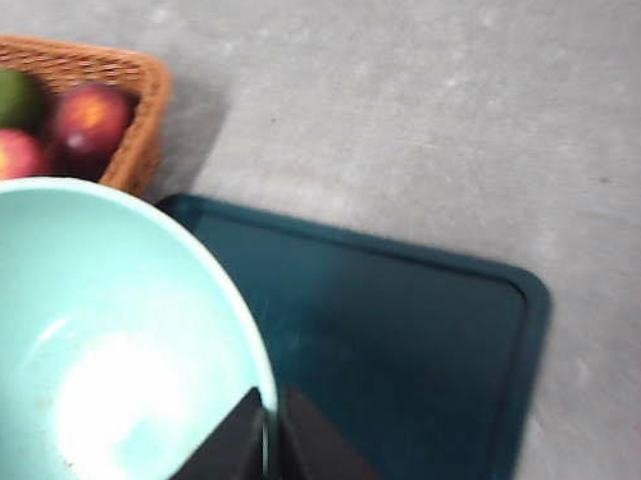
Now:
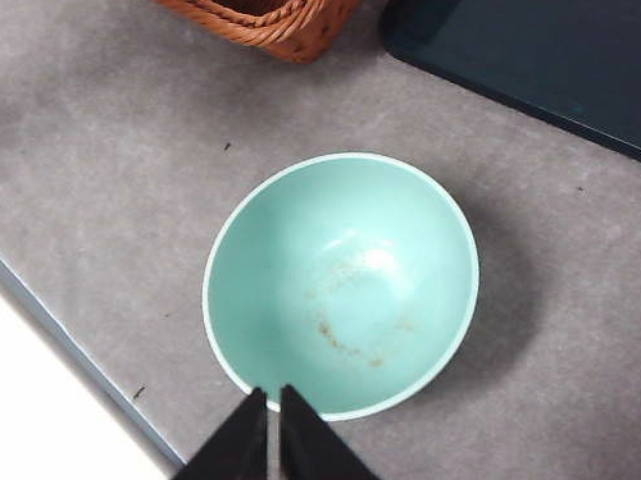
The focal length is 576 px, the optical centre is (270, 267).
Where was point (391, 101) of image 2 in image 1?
hidden
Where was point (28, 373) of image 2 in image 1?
out of view
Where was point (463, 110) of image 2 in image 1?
hidden
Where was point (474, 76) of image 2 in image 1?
hidden
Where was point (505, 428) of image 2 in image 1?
out of view
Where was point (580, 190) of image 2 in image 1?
out of view
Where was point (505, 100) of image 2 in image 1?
hidden
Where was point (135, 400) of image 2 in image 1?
out of view
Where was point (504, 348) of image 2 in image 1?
out of view
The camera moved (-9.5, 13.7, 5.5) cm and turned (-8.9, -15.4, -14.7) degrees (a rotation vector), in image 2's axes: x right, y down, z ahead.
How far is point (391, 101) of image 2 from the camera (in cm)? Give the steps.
Same point in image 1: hidden, so can't triangulate
Depth ≈ 33.0 cm
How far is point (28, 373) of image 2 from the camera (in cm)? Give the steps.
Same point in image 1: out of view, so can't triangulate
Depth ≈ 35.4 cm
